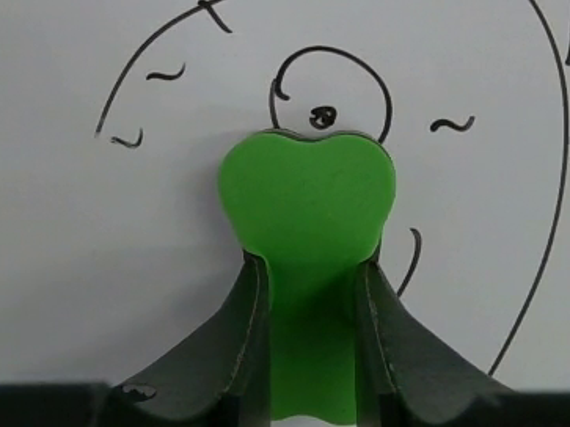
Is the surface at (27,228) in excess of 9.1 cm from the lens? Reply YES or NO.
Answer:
YES
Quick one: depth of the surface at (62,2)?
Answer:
about 15.2 cm
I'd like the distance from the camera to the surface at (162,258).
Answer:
about 16.5 cm
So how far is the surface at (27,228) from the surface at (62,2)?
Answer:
about 5.8 cm
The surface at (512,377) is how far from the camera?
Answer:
about 16.6 cm
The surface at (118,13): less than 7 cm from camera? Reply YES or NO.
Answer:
NO
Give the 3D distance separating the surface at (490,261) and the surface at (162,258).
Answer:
about 8.6 cm
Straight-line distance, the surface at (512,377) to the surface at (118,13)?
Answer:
about 14.0 cm
